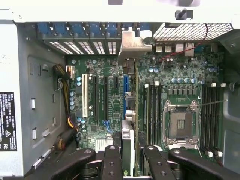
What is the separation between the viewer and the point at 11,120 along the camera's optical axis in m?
0.156

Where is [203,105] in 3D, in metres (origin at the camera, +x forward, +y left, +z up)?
(0.303, -0.173, -0.028)

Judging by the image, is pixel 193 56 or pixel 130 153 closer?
pixel 130 153

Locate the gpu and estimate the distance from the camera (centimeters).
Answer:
(128, 135), 13.7 centimeters

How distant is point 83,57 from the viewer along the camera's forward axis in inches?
11.72

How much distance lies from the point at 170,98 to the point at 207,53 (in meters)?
0.119

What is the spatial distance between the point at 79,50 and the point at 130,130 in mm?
176

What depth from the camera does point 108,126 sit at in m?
0.303

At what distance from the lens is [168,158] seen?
9.9cm

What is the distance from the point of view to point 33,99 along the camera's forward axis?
0.595 feet

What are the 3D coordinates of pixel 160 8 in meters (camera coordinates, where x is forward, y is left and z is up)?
(0.150, -0.042, 0.085)

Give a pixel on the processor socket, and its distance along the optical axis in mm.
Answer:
(181, 125), 310 mm

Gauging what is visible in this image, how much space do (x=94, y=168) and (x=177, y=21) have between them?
0.155 metres

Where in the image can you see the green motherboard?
[112,94]

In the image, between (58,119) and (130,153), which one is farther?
(58,119)

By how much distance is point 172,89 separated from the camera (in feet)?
0.995

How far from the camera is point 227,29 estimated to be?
21.2 centimetres

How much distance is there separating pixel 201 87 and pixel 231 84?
0.179ft

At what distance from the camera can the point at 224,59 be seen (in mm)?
306

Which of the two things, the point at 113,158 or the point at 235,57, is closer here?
the point at 113,158
